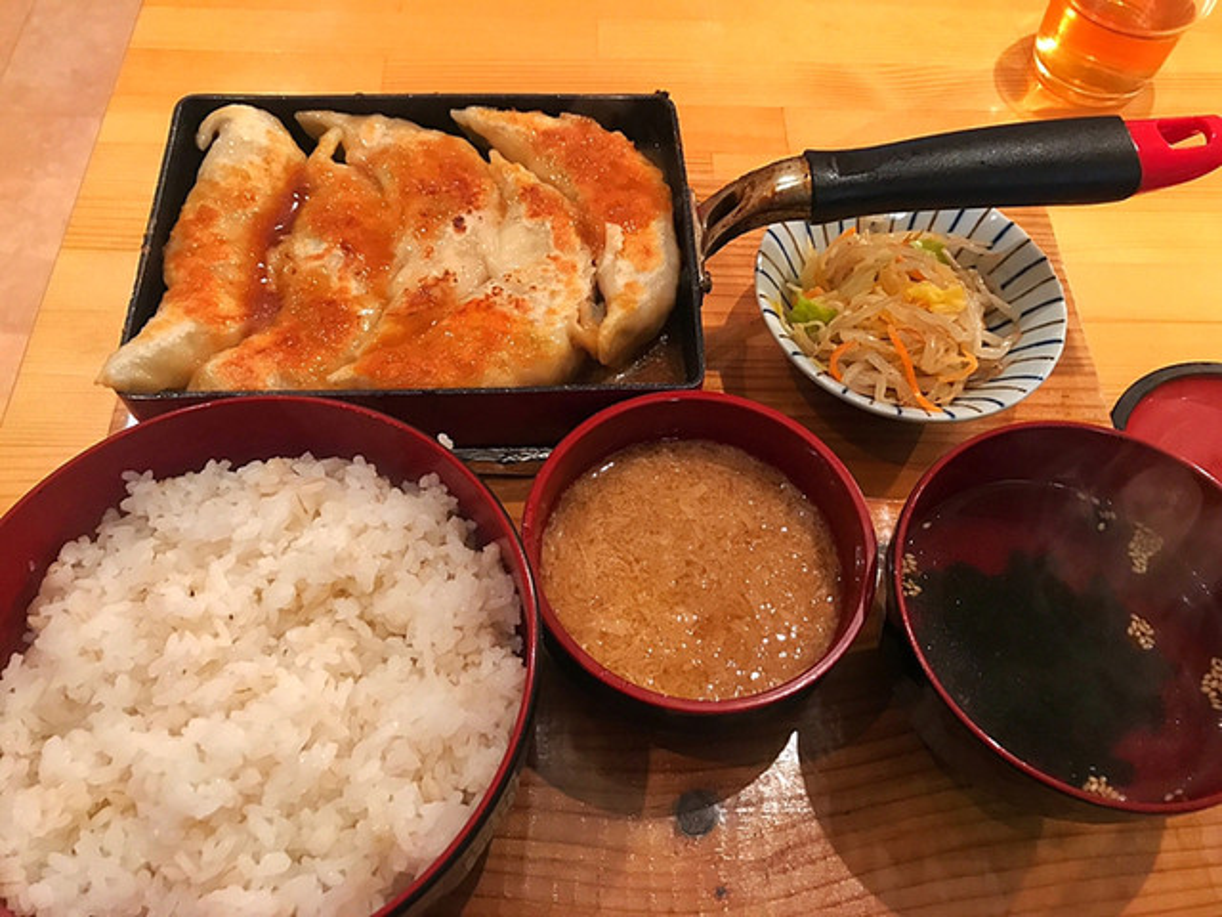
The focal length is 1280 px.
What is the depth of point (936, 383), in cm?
42.2
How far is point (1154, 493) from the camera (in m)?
0.373
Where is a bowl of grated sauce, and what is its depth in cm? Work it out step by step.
Position in the image: (697, 553)
Opposite edges: (529, 503), (869, 602)
Size in pixels = sqrt((869 - 529)^2 + (602 - 503)^2) = 354 px
Actual size ≈ 10.1 cm
Depth = focal length * actual size / size in pixels = 1280 * 10.1 / 354 = 36.5 cm
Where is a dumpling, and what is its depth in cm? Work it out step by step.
Position in the image: (214, 251)
Opposite edges: (149, 392), (272, 117)
Size in pixels = sqrt((272 - 149)^2 + (392 - 117)^2) = 301 px
Actual size ≈ 9.8 cm
Depth = focal length * actual size / size in pixels = 1280 * 9.8 / 301 = 41.7 cm
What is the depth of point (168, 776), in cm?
30.8
